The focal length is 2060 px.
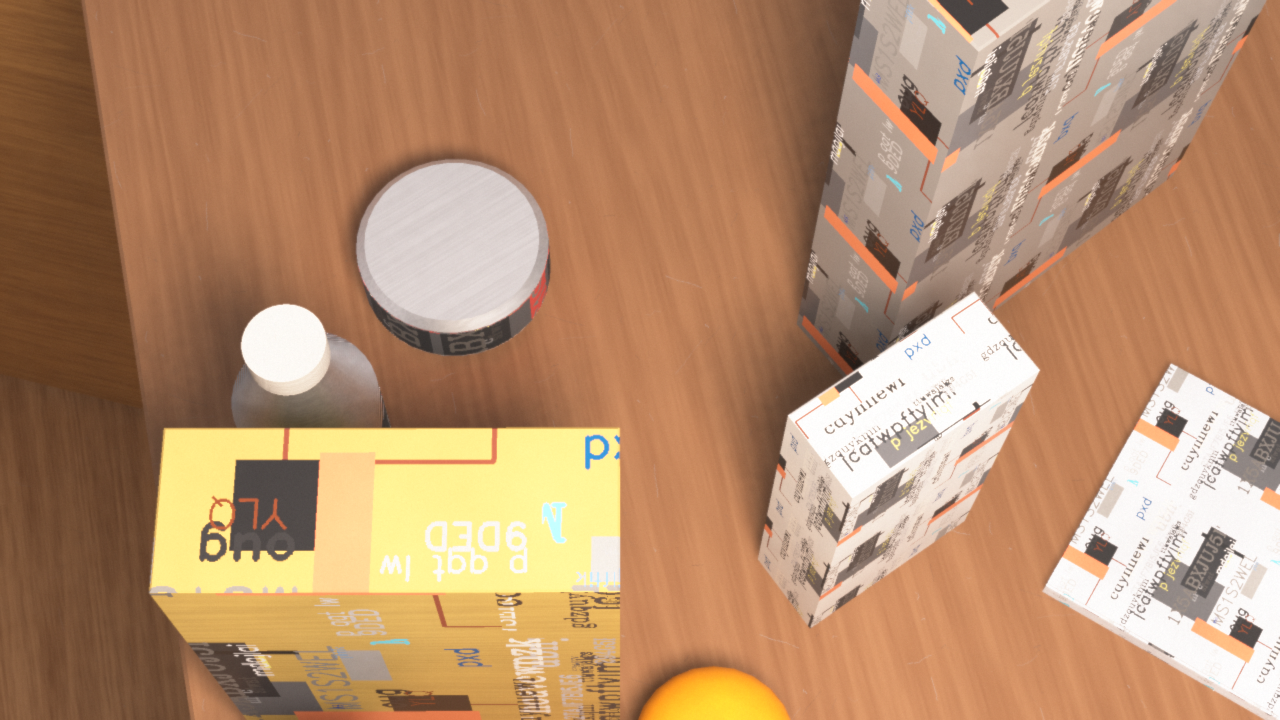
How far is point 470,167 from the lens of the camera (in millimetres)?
920

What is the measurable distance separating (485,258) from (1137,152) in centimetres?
28.5

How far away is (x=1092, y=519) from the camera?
2.907 ft

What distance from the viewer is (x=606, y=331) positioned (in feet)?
3.046

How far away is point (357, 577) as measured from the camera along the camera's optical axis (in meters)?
0.677

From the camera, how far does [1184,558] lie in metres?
0.880

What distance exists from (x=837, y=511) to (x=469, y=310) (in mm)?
224

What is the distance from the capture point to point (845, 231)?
0.814m

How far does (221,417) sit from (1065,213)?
14.91 inches

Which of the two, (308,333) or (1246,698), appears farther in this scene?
(1246,698)

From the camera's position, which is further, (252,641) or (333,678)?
(333,678)

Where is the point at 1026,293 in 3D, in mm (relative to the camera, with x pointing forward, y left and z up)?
(937, -176, 30)

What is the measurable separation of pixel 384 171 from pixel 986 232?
297mm

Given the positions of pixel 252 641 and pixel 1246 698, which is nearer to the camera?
pixel 252 641

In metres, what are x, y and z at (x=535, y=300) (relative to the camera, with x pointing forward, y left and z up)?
(0.914, 0.046, 0.026)

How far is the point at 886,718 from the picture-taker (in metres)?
0.862

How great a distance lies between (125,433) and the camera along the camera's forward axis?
1913mm

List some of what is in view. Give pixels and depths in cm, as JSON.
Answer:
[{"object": "can", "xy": [454, 257], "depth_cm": 90.3}]
